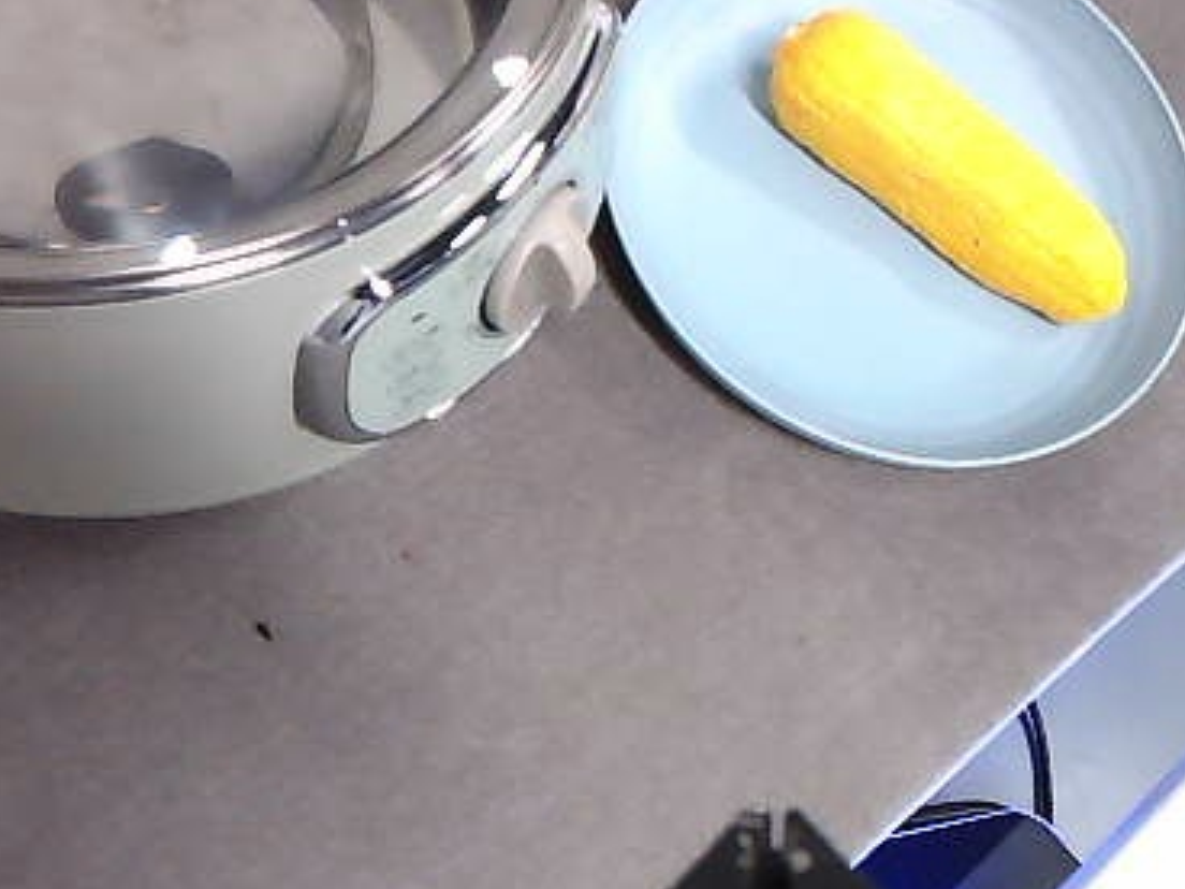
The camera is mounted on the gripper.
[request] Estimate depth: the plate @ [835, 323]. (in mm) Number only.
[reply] 452
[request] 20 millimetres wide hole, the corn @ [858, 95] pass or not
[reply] Nope.
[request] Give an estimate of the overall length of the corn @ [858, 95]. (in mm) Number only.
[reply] 133
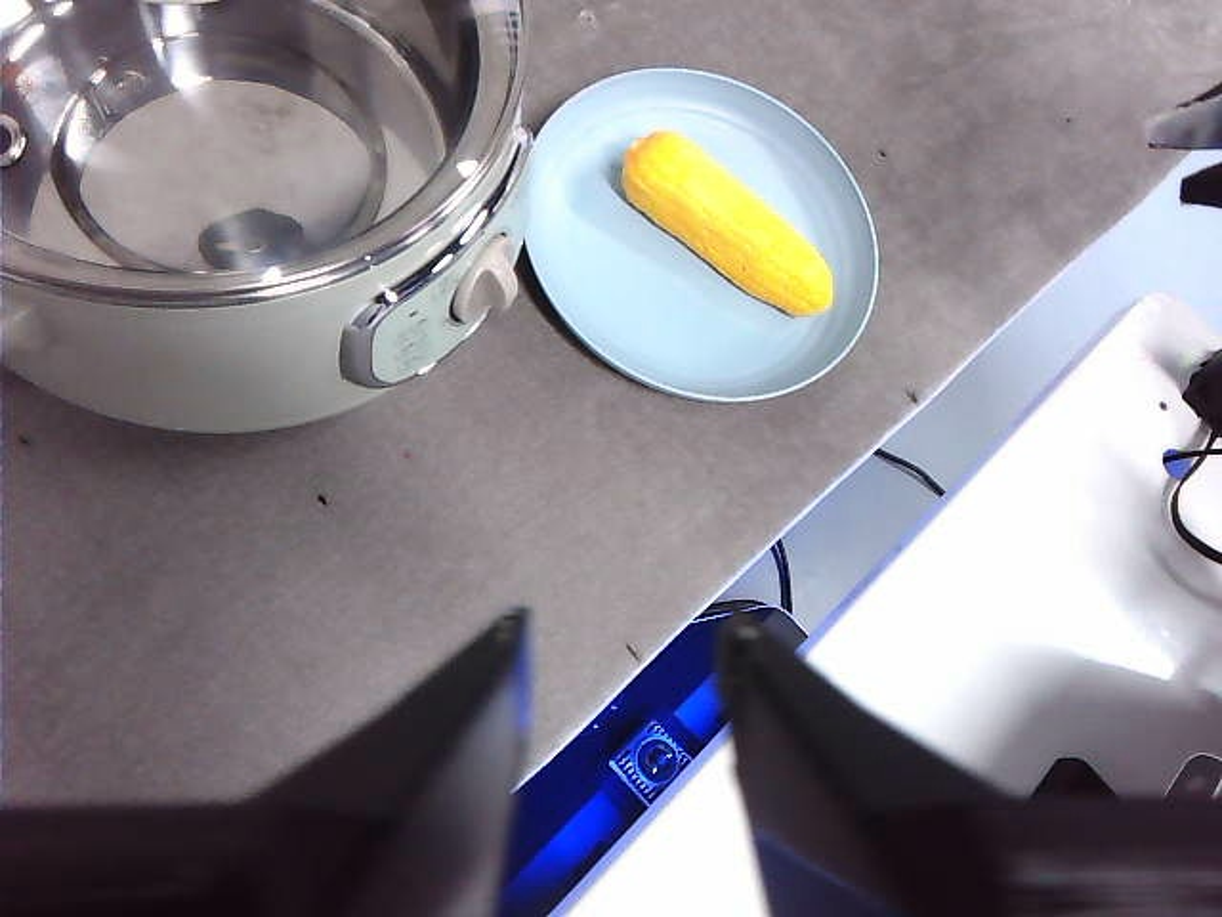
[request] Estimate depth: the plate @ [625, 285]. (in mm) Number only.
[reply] 453
